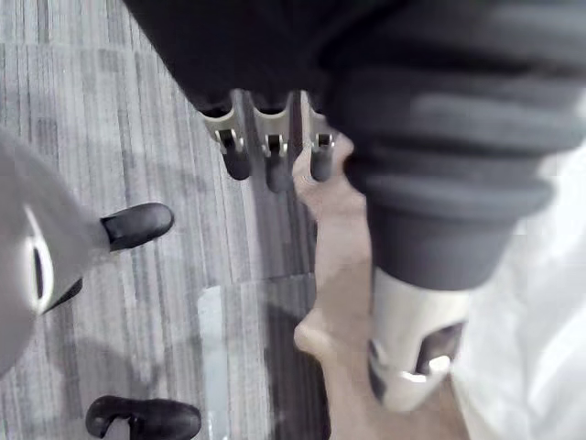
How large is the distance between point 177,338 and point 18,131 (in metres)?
0.484

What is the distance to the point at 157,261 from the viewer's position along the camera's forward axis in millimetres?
559

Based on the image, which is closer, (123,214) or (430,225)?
(430,225)

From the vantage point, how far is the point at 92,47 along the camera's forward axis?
561mm

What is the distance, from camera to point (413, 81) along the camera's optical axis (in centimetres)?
5.3

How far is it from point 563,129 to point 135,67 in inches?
29.05

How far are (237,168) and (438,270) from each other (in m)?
0.124

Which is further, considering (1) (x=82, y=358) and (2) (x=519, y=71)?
(1) (x=82, y=358)

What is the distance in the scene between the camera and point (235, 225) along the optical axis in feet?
2.031

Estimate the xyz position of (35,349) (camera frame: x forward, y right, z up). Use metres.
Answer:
(0.488, -0.474, -0.216)

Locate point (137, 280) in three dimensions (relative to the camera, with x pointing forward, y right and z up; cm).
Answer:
(54.5, -32.0, -10.2)

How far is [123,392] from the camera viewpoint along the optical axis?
1.714ft

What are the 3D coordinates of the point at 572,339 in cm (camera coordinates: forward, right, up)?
(14.3, 14.2, -5.8)

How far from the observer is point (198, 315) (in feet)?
1.888

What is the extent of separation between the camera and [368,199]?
6.7 centimetres

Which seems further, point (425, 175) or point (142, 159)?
point (142, 159)

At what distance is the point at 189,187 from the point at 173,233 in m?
0.103

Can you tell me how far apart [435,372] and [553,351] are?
0.397ft

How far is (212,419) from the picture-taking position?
56.4cm

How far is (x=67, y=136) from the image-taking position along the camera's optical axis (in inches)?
20.78
